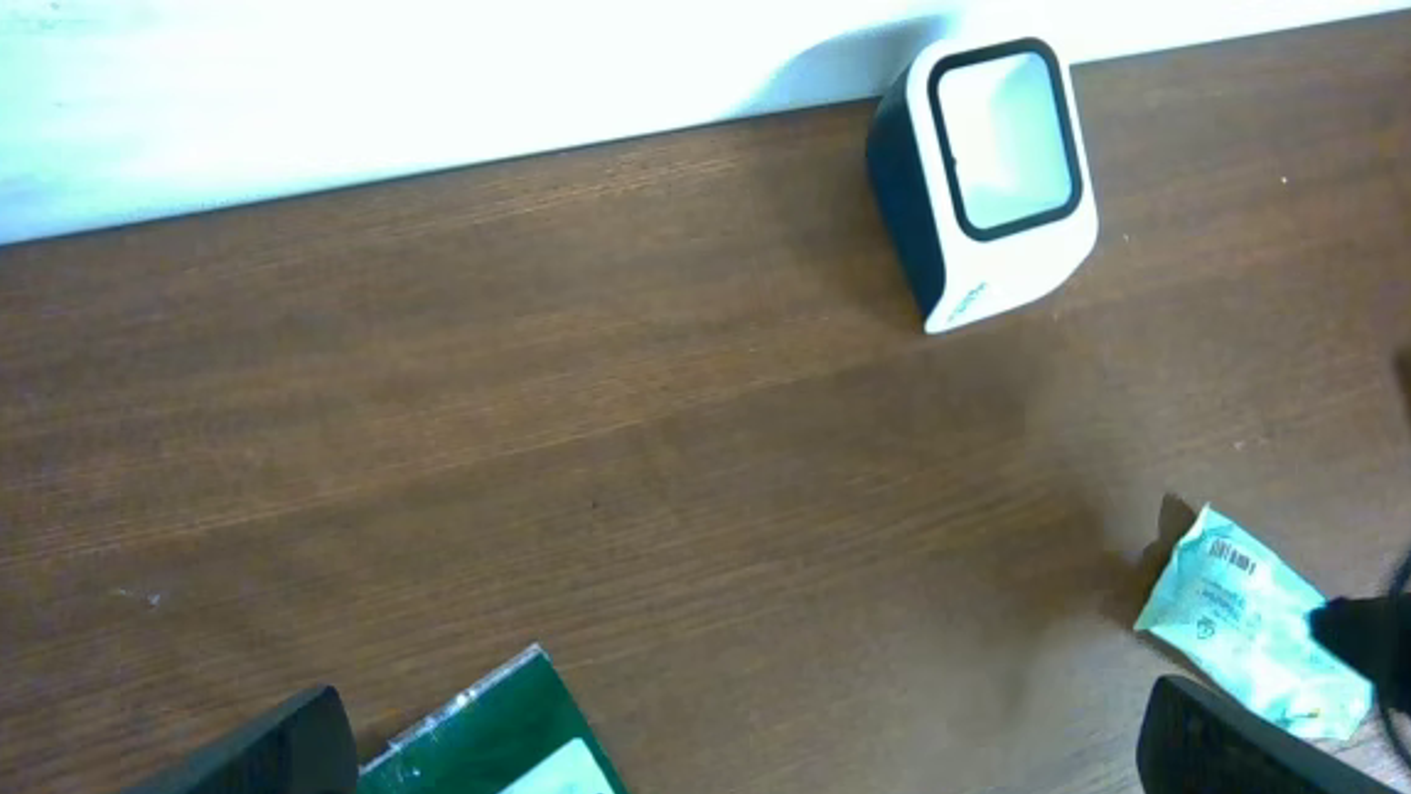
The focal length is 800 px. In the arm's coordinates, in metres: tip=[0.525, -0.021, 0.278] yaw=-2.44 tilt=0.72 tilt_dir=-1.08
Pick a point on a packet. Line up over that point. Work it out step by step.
Packet: pixel (1227, 605)
Spot straight below the gripper: (635, 660)
Gap right in the image ≈ 0.299 m
Gap up in the image ≈ 0.028 m
Image right, in the arm's axes = (cos(yaw), sin(yaw)) = (cos(-2.44), sin(-2.44)) = (-0.764, -0.645)
Image up, in the arm's axes = (-sin(yaw), cos(yaw)) = (0.645, -0.764)
Move = gap right * image right + gap up * image up = 0.299 * (-0.764, -0.645) + 0.028 * (0.645, -0.764) = (-0.210, -0.214) m
Goal = tip + move = (0.525, -0.021) + (-0.210, -0.214) = (0.315, -0.235) m
Distance to move = sqrt((-0.210)^2 + (-0.214)^2) = 0.300 m
Lined up before the move (within 0.02 m)? 0.300 >= 0.02, so no
